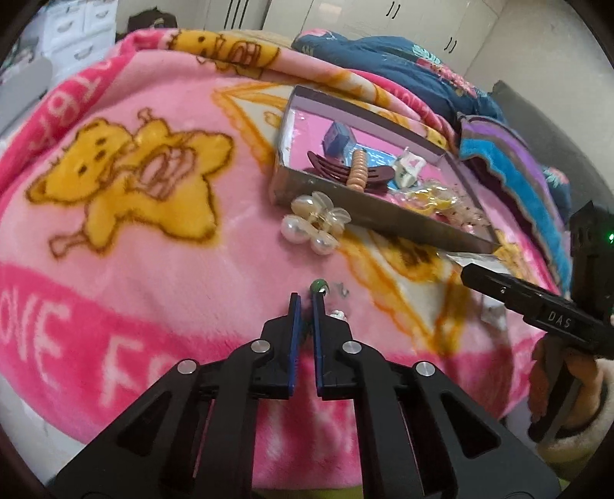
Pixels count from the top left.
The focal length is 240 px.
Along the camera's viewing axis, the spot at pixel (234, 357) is 0.073 metres out.
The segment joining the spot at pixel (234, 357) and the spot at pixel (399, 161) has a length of 0.291 metres.
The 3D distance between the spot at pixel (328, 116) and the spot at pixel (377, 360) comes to 0.359 metres.
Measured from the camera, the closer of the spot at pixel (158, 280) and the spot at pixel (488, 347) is the spot at pixel (158, 280).
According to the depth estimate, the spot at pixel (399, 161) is 0.277 metres from the camera.
